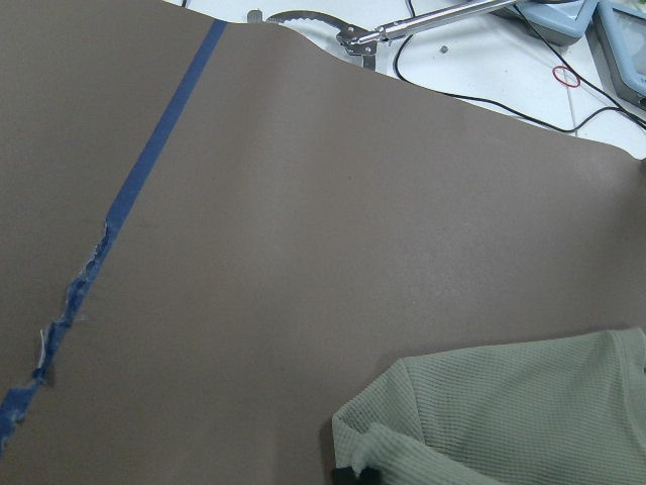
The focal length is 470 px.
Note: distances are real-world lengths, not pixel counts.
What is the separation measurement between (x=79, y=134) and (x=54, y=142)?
0.01 m

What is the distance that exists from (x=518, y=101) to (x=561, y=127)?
0.06m

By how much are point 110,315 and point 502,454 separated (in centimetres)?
20.3

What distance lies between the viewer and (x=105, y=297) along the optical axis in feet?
0.74

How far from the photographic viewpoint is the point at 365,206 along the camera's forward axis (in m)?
0.30

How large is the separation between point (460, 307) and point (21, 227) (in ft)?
0.78

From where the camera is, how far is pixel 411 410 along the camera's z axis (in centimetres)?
23.2

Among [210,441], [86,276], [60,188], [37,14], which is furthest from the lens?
[37,14]

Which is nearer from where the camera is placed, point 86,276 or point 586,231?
point 86,276

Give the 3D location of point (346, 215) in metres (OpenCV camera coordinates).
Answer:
(0.014, -0.018, 0.289)

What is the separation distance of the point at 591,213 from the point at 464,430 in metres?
0.21

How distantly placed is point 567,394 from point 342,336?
0.431 feet

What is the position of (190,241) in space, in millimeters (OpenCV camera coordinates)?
(-72, -2, 253)

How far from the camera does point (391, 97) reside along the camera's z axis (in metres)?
0.36

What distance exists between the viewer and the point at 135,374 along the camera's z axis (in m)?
0.21

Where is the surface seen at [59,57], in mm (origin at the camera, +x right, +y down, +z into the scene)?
(-169, -120, 299)

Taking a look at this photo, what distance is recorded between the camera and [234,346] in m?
0.23

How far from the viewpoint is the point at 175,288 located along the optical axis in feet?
0.78

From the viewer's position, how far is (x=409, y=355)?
250mm

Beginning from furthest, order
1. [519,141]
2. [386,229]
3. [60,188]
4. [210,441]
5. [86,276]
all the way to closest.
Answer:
[519,141], [386,229], [60,188], [86,276], [210,441]

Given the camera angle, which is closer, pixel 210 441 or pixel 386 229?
pixel 210 441

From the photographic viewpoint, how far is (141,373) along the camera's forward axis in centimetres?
21.2

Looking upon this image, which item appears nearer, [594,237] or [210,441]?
[210,441]
